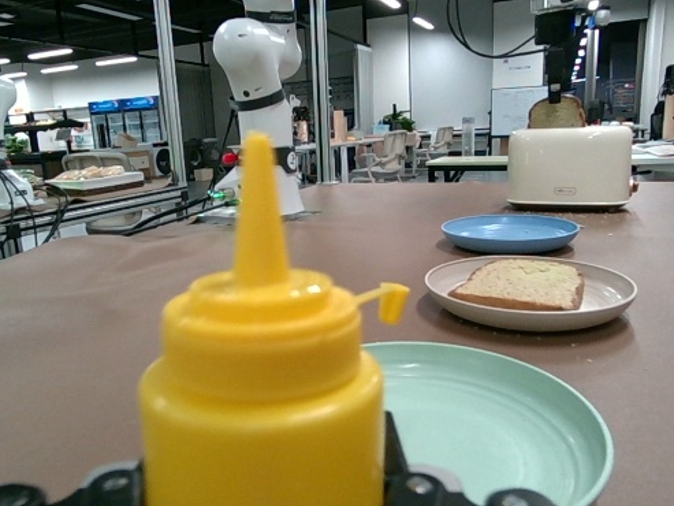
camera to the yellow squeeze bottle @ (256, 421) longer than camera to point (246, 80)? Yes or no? No.
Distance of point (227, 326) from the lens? That's 9 centimeters.
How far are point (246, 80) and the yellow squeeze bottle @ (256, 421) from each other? It comes to 103 centimeters.
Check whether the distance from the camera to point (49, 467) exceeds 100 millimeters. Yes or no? Yes.
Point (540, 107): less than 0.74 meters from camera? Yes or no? No.
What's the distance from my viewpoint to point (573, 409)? It's about 31 centimeters away.
